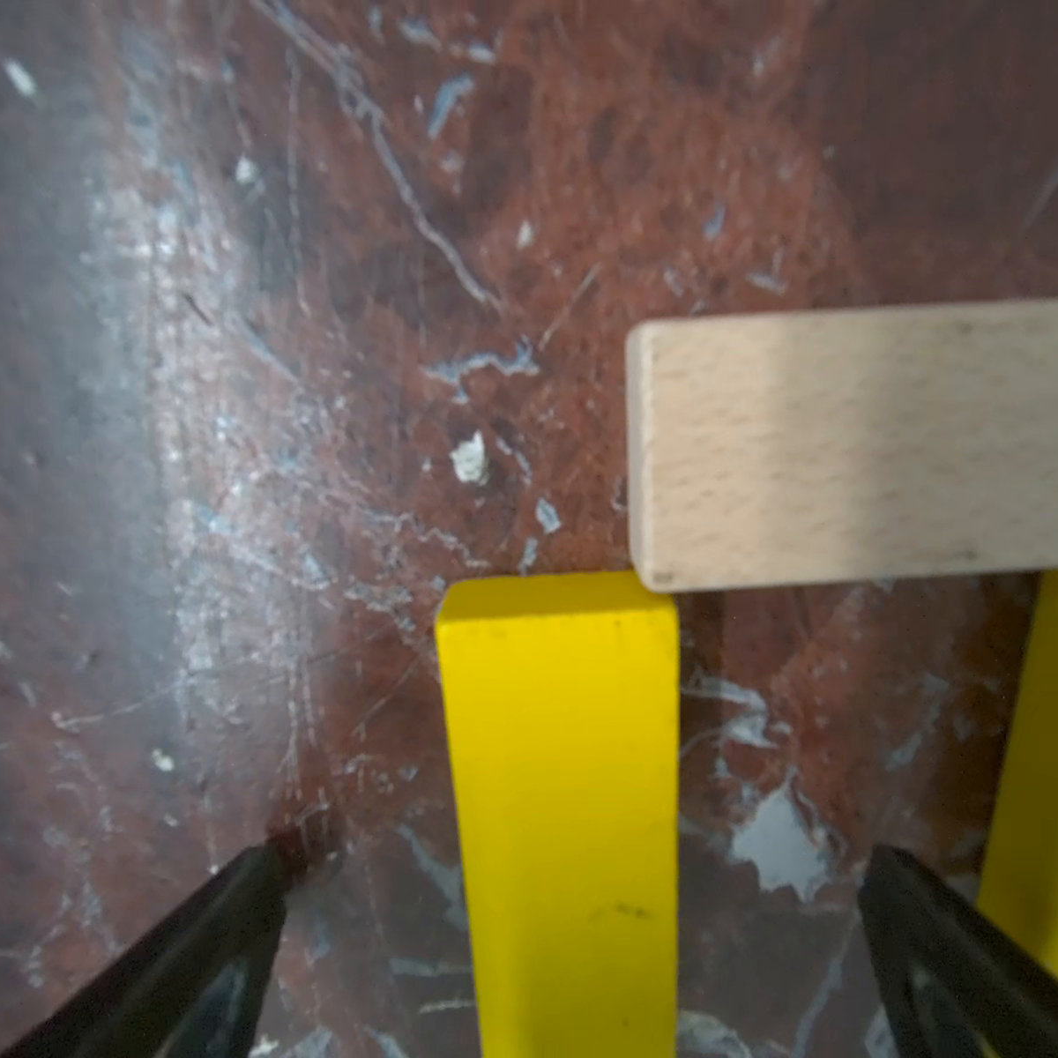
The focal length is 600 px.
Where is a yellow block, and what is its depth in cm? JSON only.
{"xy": [555, 648], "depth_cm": 7.3}
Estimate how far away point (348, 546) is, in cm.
8.4
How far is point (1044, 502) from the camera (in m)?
0.070
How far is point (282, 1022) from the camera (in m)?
0.106
